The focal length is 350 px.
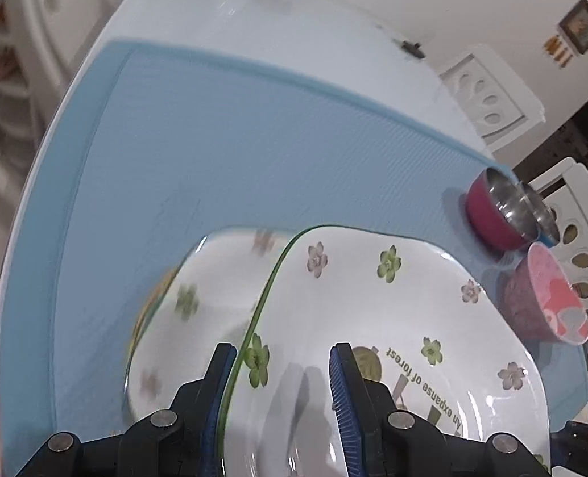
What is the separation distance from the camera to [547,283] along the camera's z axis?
392mm

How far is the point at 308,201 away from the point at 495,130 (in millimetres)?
751

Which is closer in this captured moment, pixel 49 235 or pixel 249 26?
pixel 49 235

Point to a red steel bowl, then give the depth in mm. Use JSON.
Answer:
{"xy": [498, 214], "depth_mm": 376}

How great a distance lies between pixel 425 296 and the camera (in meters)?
0.177

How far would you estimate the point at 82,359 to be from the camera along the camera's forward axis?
0.512 ft

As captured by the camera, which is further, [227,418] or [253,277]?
[253,277]

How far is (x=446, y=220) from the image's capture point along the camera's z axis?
39.5cm

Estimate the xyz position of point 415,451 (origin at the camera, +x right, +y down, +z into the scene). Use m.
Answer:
(0.027, 0.046, 0.062)

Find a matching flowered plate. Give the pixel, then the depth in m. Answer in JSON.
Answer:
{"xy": [185, 317], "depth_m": 0.163}

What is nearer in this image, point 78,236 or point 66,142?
point 78,236

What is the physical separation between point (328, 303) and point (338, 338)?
0.054ft

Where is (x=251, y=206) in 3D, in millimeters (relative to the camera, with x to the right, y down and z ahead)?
(-33, -25, 268)

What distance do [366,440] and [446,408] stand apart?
119 millimetres

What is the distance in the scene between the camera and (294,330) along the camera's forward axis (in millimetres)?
126

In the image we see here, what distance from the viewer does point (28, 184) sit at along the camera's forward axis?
0.199 metres

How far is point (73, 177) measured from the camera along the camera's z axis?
21.0 centimetres

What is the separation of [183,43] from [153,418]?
440mm

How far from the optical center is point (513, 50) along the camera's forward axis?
100.9cm

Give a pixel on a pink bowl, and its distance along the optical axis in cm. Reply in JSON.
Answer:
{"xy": [546, 297], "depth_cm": 39.2}

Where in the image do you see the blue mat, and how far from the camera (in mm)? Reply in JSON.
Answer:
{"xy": [265, 158], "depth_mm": 306}
